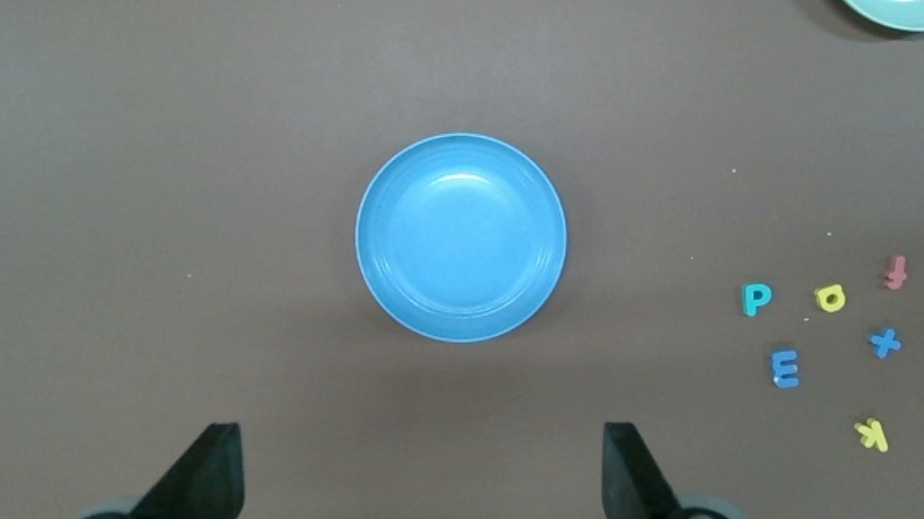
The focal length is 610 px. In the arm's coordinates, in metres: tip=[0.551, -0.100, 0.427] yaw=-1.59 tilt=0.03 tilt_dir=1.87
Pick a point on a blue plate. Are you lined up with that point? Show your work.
Blue plate: pixel (460, 221)
Spot straight below the gripper: (464, 227)
Error right in the image ≈ -0.004 m
Error up in the image ≈ 0.006 m
Image right, in the arm's axes = (cos(yaw), sin(yaw)) = (cos(-1.59), sin(-1.59)) = (-0.019, -1.000)
Image up, in the arm's axes = (-sin(yaw), cos(yaw)) = (1.000, -0.019)
Move = error right * image right + error up * image up = -0.004 * (-0.019, -1.000) + 0.006 * (1.000, -0.019) = (0.006, 0.004) m
Target = tip + move = (0.551, -0.100) + (0.006, 0.004) = (0.557, -0.096) m
Distance to move = sqrt(0.006^2 + 0.004^2) = 0.007 m
Lined up (within 0.02 m)? 0.007 < 0.02, so yes
